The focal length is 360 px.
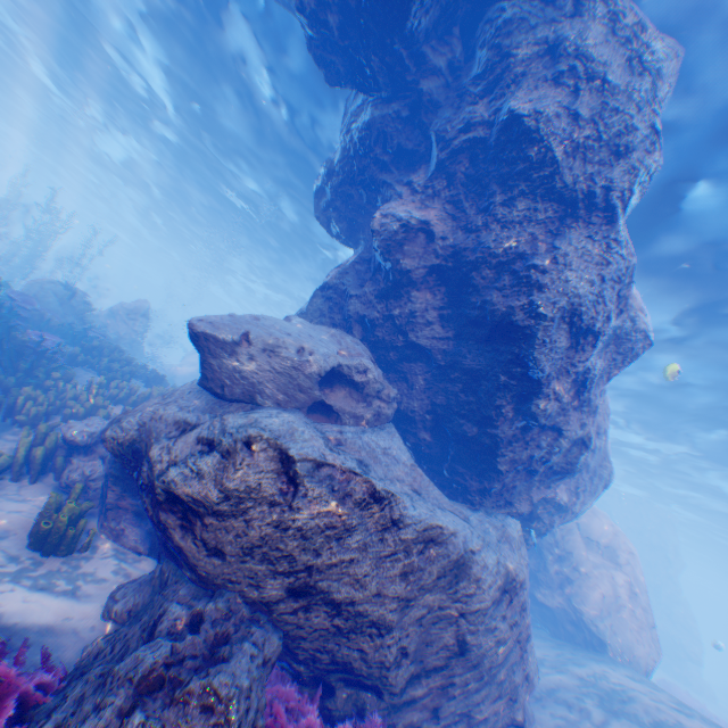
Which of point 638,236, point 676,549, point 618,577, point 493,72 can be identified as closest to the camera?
point 493,72

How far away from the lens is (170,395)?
20.6ft

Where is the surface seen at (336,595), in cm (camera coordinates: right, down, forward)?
(-33, 274, 430)

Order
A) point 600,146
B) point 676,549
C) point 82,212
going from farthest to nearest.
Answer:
point 82,212, point 676,549, point 600,146

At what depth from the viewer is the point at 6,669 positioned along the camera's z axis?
304 centimetres

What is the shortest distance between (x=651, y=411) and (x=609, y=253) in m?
18.1

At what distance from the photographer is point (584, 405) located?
23.9 feet

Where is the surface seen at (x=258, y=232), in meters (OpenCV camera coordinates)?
(-7.27, -9.07, 25.14)

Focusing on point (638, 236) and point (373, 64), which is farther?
point (638, 236)

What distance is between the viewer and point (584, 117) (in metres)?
5.94

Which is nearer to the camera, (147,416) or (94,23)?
(147,416)

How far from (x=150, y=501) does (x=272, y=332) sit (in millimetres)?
3306

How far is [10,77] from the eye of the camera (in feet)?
75.5

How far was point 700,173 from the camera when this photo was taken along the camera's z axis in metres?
8.43

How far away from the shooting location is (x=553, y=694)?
8453mm

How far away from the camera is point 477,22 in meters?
6.57

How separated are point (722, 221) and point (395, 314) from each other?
8777 millimetres

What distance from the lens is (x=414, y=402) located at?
26.6 feet

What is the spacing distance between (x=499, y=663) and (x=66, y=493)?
8044mm

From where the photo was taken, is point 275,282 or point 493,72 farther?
point 275,282

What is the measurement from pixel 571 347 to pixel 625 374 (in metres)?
14.4

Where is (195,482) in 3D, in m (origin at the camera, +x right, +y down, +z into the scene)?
(-1.91, 1.34, 4.11)

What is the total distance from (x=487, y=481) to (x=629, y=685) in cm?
729
